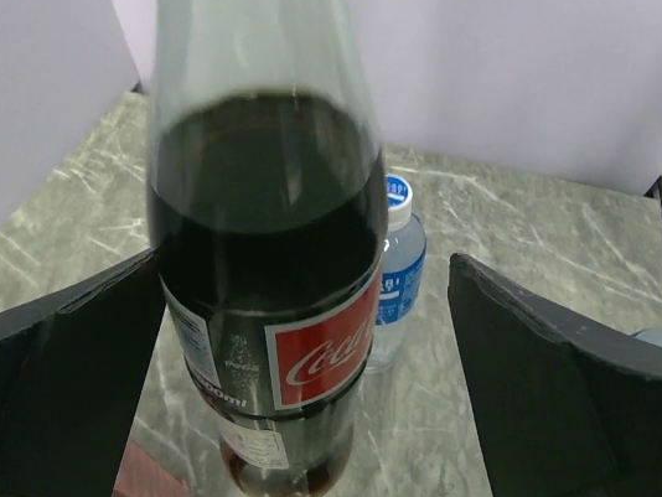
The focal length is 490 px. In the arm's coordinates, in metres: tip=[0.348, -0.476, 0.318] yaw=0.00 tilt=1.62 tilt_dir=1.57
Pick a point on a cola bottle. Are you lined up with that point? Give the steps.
Cola bottle: at (247, 248)
Where the gripper would land, going straight down: (324, 491)
Gap right in the image ≈ -0.010 m
Gap up in the image ≈ -0.024 m (measured in the arm's xy plane; from this camera angle, the point appears above the landing spot)
Image right, in the arm's axes = (cos(yaw), sin(yaw)) = (cos(0.00), sin(0.00)) = (1.000, 0.000)
Image up, in the arm's axes = (-sin(yaw), cos(yaw)) = (0.000, 1.000)
Move = gap right · image right + gap up · image up = -0.010 · (1.000, 0.000) + (-0.024) · (0.000, 1.000) = (-0.010, -0.024) m
Goal = tip + move = (0.348, -0.476) + (-0.010, -0.024) = (0.338, -0.500) m
Length of the move = √((-0.010)² + (-0.024)²) = 0.026 m
Lined up (within 0.02 m)? 0.026 ≥ 0.02, so no
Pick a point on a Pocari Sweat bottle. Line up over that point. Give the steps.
Pocari Sweat bottle: at (407, 242)
Where the gripper would land, going straight down: (324, 491)
Gap right in the image ≈ 0.054 m
Gap up in the image ≈ 0.103 m
Image right, in the arm's axes = (cos(yaw), sin(yaw)) = (cos(0.00), sin(0.00)) = (1.000, 0.000)
Image up, in the arm's axes = (-sin(yaw), cos(yaw)) = (0.000, 1.000)
Move = gap right · image right + gap up · image up = 0.054 · (1.000, 0.000) + 0.103 · (0.000, 1.000) = (0.054, 0.103) m
Goal = tip + move = (0.348, -0.476) + (0.054, 0.103) = (0.402, -0.373) m
Length of the move = √(0.054² + 0.103²) = 0.116 m
Lined up already (within 0.02 m)? 0.116 ≥ 0.02, so no
